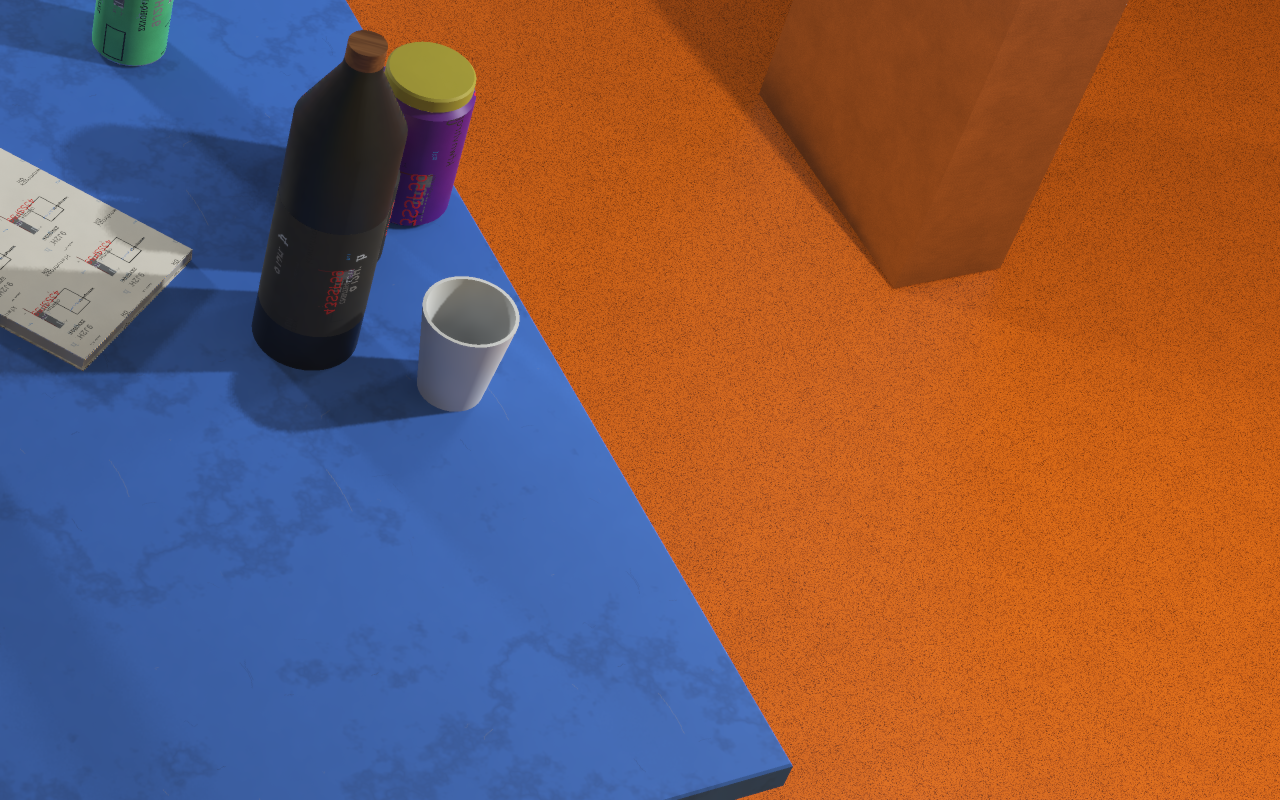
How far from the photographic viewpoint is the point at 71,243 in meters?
2.137

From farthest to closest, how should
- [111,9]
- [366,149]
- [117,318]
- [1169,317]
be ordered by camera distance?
1. [1169,317]
2. [111,9]
3. [117,318]
4. [366,149]

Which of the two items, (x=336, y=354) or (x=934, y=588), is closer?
(x=336, y=354)

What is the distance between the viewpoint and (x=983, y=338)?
345.3 cm

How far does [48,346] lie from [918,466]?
1.451m

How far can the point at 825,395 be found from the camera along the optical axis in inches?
130.15

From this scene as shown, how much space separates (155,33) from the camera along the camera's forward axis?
2300mm

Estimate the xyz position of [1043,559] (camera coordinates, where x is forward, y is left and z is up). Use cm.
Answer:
(320.4, -49.5, -19.6)

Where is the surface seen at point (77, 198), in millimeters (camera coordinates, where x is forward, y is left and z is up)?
(2174, 468, 168)

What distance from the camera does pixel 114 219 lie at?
2.168 meters

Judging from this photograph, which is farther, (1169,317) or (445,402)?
(1169,317)

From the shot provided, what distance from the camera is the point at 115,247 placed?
2.146 meters

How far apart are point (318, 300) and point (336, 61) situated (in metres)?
0.402

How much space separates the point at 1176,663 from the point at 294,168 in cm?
154.6

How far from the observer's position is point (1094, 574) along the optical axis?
3208 millimetres

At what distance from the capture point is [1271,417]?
3.486 m

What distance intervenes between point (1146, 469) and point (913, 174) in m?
0.484
